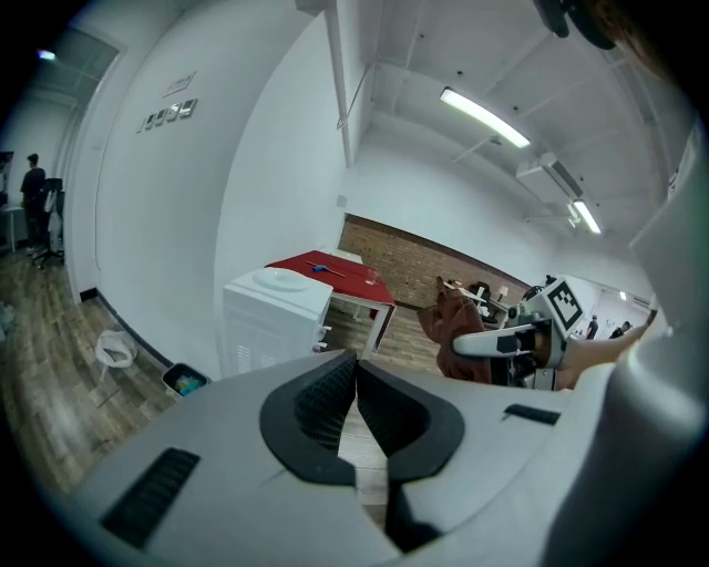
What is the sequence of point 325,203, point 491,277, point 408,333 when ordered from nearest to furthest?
point 325,203, point 408,333, point 491,277

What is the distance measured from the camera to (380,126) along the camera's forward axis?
2.308 metres

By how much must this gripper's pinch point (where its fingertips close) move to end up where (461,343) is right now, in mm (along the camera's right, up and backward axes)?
(113, -21, -56)

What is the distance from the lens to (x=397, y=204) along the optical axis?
2630 millimetres

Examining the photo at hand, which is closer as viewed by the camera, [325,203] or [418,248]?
[325,203]

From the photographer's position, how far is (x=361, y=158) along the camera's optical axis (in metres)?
2.456

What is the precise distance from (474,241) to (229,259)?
3.570 meters

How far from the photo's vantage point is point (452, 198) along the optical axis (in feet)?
8.481

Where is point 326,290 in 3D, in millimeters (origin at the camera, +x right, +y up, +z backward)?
(-103, -42, -583)

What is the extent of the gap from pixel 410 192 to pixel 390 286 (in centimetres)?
171.1

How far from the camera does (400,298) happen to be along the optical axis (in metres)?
3.140

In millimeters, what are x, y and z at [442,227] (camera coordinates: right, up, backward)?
(1540, 911, -2710)

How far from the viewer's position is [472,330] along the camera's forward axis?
0.574 feet

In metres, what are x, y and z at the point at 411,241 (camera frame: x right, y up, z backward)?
(1.006, 0.666, -2.894)

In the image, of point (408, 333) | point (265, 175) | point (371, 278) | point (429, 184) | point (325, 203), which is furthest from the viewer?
point (429, 184)

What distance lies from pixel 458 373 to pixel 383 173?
9.921 ft

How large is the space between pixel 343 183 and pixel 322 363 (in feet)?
9.699

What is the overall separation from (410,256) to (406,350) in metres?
1.740

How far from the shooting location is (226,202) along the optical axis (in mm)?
460

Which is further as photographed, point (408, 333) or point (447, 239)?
point (447, 239)

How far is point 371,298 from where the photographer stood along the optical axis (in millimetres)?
981

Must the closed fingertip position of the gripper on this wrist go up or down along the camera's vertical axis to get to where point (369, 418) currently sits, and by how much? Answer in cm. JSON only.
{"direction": "down", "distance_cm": 3.5}

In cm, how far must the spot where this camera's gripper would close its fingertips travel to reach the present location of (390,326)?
229.3

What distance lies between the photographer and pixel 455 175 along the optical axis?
8.153 ft

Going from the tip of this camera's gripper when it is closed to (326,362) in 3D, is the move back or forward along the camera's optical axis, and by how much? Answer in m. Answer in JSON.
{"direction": "back", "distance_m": 0.020}

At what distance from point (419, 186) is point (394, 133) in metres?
1.064

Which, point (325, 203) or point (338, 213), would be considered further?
point (338, 213)
